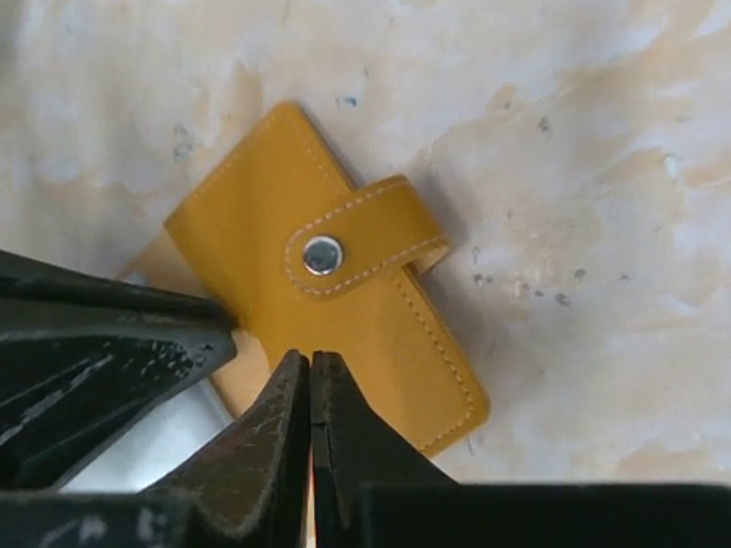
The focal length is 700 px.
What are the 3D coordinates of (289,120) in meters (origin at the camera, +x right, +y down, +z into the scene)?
(-0.022, -0.043, 0.196)

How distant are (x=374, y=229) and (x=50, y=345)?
3.39 inches

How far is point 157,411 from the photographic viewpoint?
0.23m

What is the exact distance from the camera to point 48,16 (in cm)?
23.6

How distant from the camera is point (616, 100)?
16.5 centimetres

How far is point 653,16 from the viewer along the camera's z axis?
160 mm

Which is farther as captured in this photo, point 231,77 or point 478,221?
point 231,77

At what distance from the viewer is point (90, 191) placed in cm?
23.3

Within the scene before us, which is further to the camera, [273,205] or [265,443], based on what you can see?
[273,205]

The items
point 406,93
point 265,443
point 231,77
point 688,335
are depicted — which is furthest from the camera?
point 231,77

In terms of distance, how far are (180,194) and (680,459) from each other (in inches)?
6.23

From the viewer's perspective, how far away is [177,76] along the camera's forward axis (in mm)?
215

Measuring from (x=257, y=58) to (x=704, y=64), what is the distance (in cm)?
11.9

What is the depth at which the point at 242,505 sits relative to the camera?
0.232ft

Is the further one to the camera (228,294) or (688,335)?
(228,294)

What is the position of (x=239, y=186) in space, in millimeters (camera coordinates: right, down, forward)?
(-37, -26, 203)

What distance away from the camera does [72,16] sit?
0.759ft

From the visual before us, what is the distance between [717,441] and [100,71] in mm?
211

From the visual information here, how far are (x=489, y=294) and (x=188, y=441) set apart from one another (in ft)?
0.36

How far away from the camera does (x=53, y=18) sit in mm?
235

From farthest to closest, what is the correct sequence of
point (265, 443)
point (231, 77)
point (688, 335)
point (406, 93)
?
point (231, 77) → point (406, 93) → point (688, 335) → point (265, 443)

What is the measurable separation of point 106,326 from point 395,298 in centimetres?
7.5

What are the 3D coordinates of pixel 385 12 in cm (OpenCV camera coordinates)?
(0.5, -7.0, 18.6)
